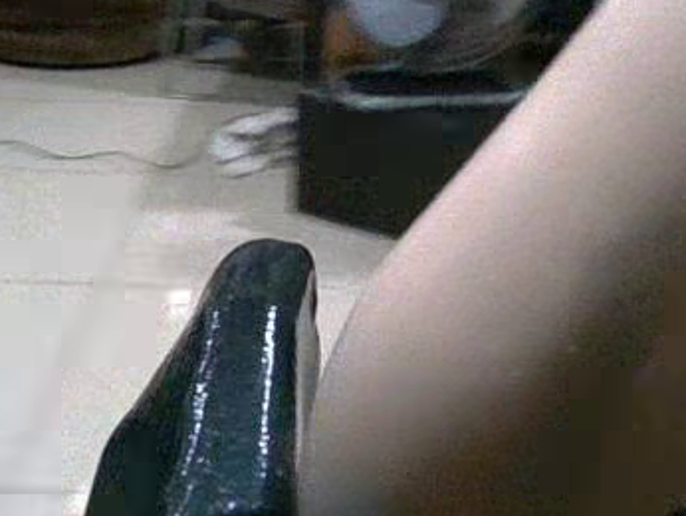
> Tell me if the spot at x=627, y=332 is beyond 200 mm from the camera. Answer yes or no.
No.
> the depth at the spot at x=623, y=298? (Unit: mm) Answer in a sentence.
As far as I can tell, the spot at x=623, y=298 is 73 mm from the camera.
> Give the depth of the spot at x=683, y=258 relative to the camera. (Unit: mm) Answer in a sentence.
The camera is separated from the spot at x=683, y=258 by 70 mm.
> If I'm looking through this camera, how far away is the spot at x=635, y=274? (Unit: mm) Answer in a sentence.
From where the picture was taken, the spot at x=635, y=274 is about 72 mm away.
